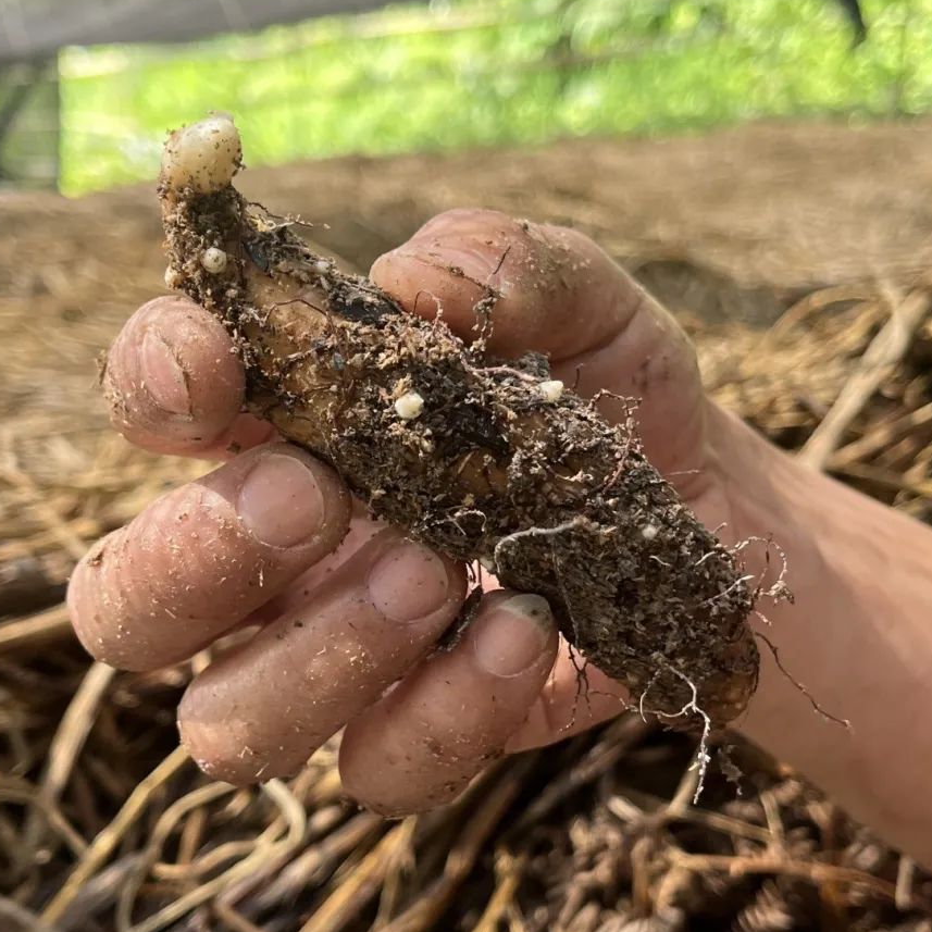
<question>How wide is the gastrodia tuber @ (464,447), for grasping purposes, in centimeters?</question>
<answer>3.2 centimeters</answer>
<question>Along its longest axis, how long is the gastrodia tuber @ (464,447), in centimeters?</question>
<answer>11.5 centimeters</answer>
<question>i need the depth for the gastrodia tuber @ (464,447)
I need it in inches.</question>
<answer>8.3 inches</answer>
